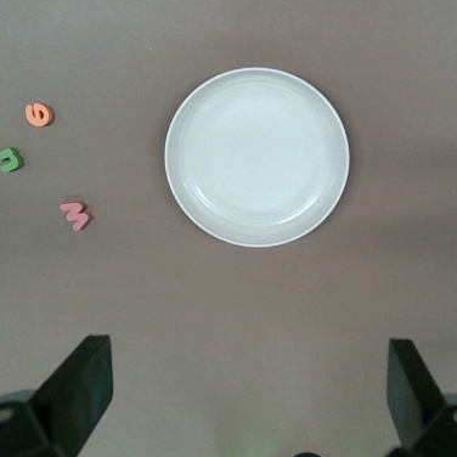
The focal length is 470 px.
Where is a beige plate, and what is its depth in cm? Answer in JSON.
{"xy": [255, 158], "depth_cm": 52.8}
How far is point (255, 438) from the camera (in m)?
0.637
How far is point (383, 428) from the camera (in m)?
0.627
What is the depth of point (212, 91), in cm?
49.6
